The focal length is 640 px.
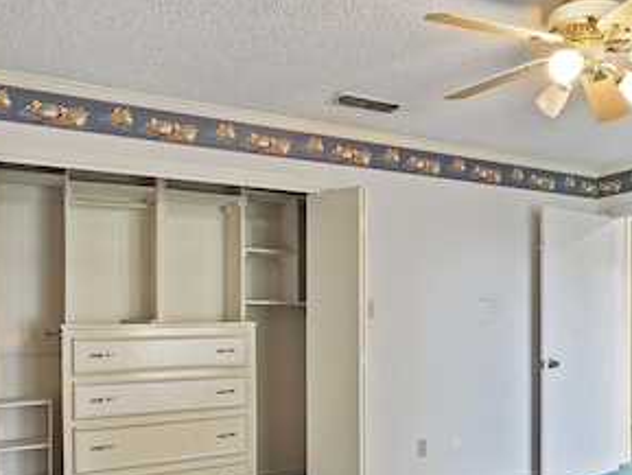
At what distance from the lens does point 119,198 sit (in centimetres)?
464

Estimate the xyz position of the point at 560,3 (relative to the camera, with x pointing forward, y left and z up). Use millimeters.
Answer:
(2324, -900, 854)

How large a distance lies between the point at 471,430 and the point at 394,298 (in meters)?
1.12

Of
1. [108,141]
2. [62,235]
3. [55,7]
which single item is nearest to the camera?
[55,7]

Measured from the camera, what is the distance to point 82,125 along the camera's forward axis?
3787mm

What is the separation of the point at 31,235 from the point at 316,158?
1874 mm

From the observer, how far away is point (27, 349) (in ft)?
14.8

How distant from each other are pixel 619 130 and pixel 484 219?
45.0 inches

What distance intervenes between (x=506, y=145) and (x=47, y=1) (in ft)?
9.13

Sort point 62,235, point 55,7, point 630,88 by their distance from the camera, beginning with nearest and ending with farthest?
point 630,88, point 55,7, point 62,235

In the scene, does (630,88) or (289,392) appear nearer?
(630,88)

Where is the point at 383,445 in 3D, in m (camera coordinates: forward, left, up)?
(4.08, -0.44, -1.36)

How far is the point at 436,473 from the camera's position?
419 cm

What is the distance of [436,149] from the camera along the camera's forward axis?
14.6 feet

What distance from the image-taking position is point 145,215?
15.6ft

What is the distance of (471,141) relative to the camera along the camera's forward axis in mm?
4330

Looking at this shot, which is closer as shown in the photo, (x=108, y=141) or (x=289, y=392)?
(x=108, y=141)

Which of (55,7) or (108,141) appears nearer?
(55,7)

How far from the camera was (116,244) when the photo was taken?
15.4ft

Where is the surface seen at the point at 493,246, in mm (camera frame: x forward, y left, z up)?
(4571, -1302, -58)

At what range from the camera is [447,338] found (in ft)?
14.3

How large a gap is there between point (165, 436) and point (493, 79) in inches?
115

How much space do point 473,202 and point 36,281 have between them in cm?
291
